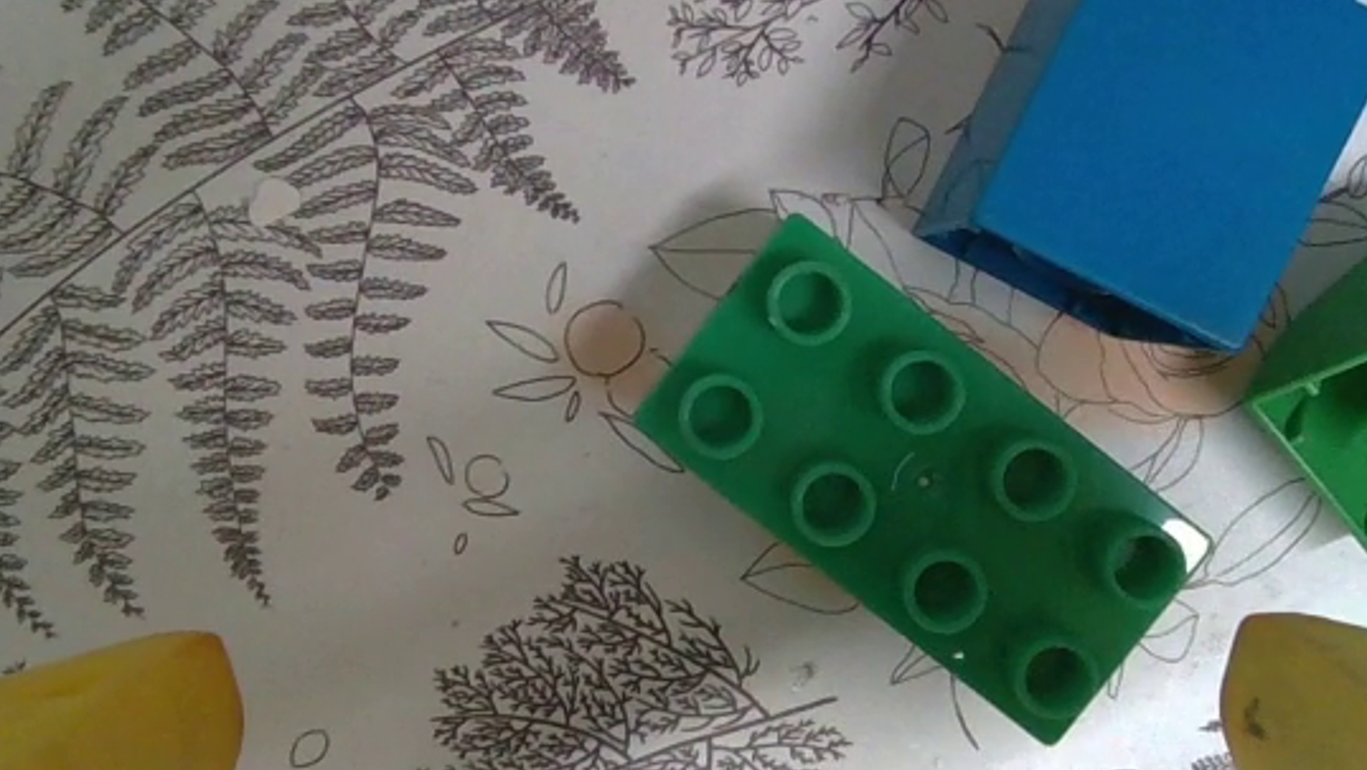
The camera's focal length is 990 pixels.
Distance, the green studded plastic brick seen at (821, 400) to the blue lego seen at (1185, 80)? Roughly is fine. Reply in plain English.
2 inches or so.
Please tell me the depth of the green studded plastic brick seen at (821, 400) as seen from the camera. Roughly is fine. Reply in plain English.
5 inches from the camera.
